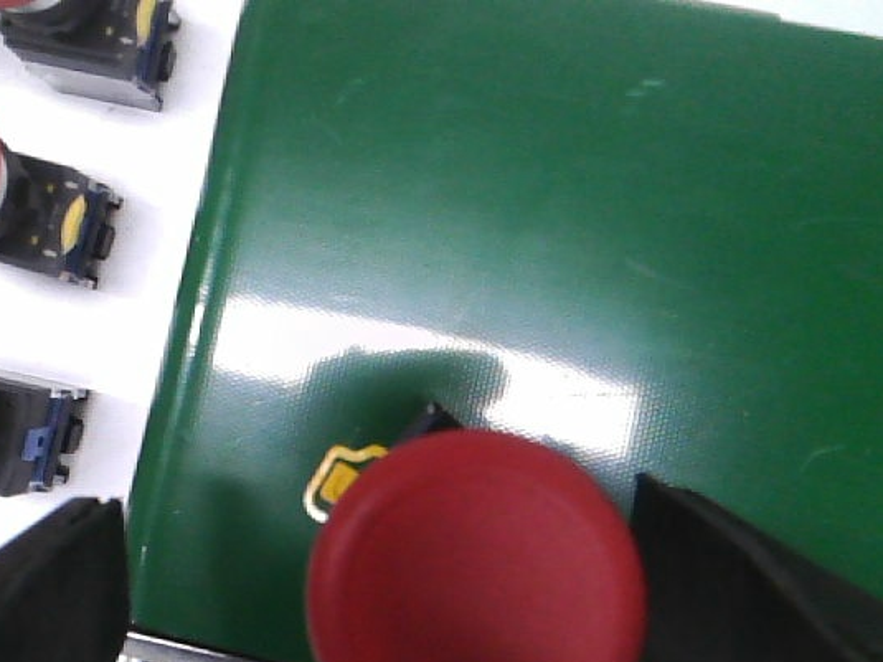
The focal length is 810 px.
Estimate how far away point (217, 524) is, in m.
0.167
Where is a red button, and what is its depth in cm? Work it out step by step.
Pixel: (479, 590)
Edge pixels: (307, 603), (644, 603)
Size in the image = 644 - 307 = 337 px
Real size ≈ 4.0 cm
Depth = focal length × real size / size in the image = 810 × 4.0 / 337 = 9.6 cm
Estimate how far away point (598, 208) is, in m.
0.165
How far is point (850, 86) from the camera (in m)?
0.163
